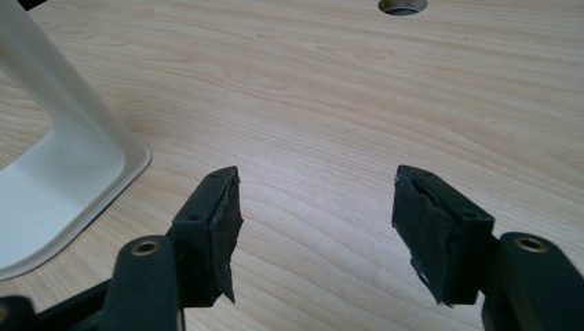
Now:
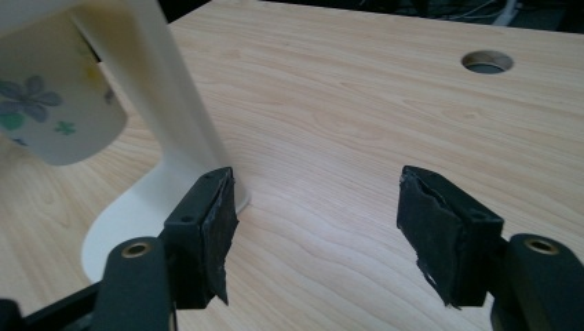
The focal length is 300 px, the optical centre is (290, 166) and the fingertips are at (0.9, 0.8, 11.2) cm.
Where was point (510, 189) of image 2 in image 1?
[412, 124]
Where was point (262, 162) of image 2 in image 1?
[166, 121]
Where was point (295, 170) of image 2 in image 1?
[200, 126]
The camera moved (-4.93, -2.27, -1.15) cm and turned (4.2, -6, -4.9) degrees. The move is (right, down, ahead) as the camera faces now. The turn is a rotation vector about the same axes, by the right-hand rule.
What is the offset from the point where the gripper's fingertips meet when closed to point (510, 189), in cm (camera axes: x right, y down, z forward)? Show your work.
Same point in image 1: (412, 124)
Lens distortion: small
Without the rotation = (412, 124) rotated by (-4.2, 6, 4.9) degrees = (452, 157)
Disparity in x = 452 − 510 = -58 px
Pixels from centre = 452 − 290 = 162 px
Depth = (focal length × move right − pixels from centre × move ahead) / disparity = (300 × (-4.93) − 162 × (-1.15)) / (-58) = (-1479 − (-186.3)) / (-58) = -1292.7 / (-58) = 22.3 cm
Right of the camera = (x − centre x) × depth / focal length = (510 − 290) × 22.3 / 300 = 16.4 cm
Down from the camera = (y − centre y) × depth / focal length = (189 − 166) × 22.3 / 300 = 1.7 cm
Offset = (right, down, depth) − fingertips = (16.4, 1.7, 22.3) − (0.9, 0.8, 11.2) = (15.5, 0.9, 11.1) cm
Is that point where the fingertips would close? no
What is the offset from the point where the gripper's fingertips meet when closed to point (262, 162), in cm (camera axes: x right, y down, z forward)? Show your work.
Same point in image 1: (166, 121)
Lens distortion: small
Without the rotation = (166, 121) rotated by (-4.2, 6, 4.9) degrees = (205, 136)
Disparity in x = 205 − 262 = -57 px
Pixels from centre = 205 − 290 = -85 px
Depth = (focal length × move right − pixels from centre × move ahead) / disparity = (300 × (-4.93) − (-85) × (-1.15)) / (-57) = (-1479 − 97.75) / (-57) = -1576.75 / (-57) = 27.7 cm
Right of the camera = (x − centre x) × depth / focal length = (262 − 290) × 27.7 / 300 = -2.6 cm
Down from the camera = (y − centre y) × depth / focal length = (162 − 166) × 27.7 / 300 = -0.4 cm
Offset = (right, down, depth) − fingertips = (-2.6, -0.4, 27.7) − (0.9, 0.8, 11.2) = (-3.5, -1.2, 16.5) cm
Is that point where the fingertips would close? no
